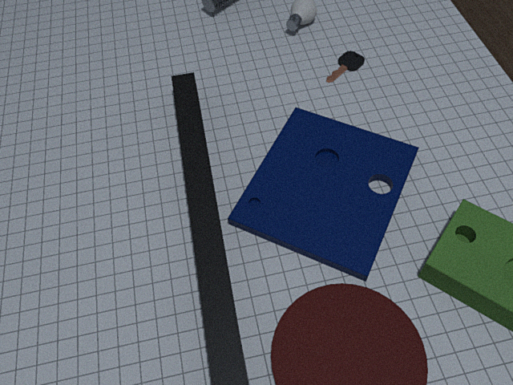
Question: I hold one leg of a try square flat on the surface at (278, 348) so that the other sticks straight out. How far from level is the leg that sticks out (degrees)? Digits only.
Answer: 90

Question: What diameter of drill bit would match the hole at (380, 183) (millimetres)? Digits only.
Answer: 18

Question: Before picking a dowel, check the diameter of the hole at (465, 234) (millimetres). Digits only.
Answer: 13

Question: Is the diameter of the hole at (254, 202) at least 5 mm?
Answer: Yep.

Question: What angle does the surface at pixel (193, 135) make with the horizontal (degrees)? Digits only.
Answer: 0

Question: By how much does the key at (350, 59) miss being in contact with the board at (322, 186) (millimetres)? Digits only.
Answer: 47

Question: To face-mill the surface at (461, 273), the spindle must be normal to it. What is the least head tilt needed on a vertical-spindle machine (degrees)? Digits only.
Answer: 0

